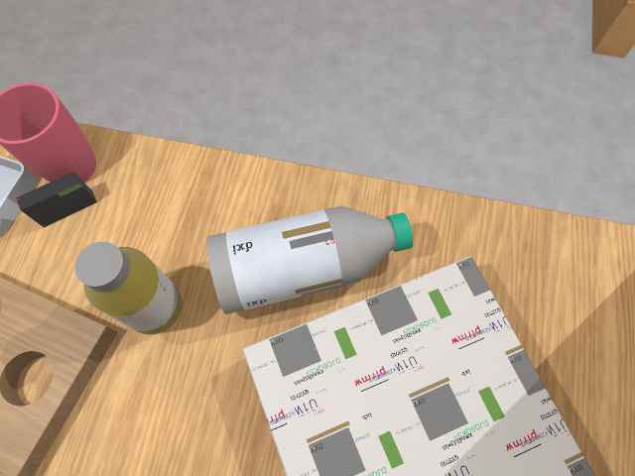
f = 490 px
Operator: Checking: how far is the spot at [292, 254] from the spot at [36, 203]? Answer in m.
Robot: 0.22 metres
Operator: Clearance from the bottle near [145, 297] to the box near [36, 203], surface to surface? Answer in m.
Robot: 0.09 metres
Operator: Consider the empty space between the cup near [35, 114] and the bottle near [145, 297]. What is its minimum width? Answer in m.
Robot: 0.11 metres
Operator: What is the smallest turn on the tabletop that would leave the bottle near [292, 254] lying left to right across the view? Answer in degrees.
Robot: 14 degrees
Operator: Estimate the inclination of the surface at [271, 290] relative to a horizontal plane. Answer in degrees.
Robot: 60 degrees
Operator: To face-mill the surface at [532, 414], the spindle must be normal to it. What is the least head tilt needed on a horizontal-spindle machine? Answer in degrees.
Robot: 90 degrees
